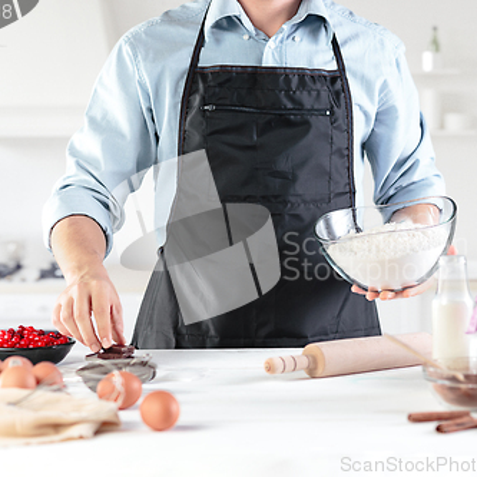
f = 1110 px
1. From this photo, how wide is the glass milk bottle at (451, 310)?
Somewhere near 0.05m.
2. what's the real distance the rolling pin at (353, 355) to the glass milk bottle at (451, 310)
The distance is about 0.19m.
3. Judging by the image, how wide do you think the shirt sleeve at (106, 146) is?
0.14m wide.
4. How far is the shirt sleeve at (106, 146) from me, looking through this camera?
Looks like 1.89m.
